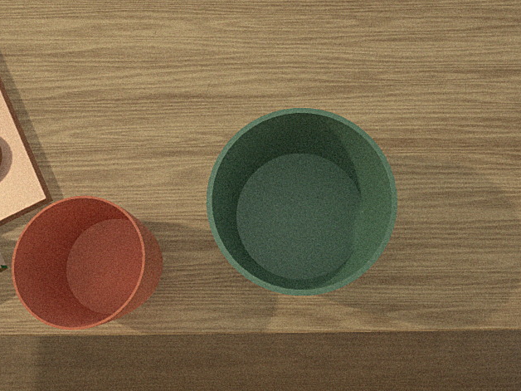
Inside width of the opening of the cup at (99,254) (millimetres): 94 mm
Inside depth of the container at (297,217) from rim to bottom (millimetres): 80 mm
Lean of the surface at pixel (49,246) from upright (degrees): 5 degrees
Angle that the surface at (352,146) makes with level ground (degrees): 86 degrees
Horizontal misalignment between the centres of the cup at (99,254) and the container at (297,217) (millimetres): 169 mm
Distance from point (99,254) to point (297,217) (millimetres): 176 mm
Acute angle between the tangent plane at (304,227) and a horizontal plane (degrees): 0 degrees
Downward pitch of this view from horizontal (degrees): 78 degrees
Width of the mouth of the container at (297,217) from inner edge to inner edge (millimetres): 130 mm
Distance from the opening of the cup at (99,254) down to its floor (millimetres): 70 mm
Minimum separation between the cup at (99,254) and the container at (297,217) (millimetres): 52 mm
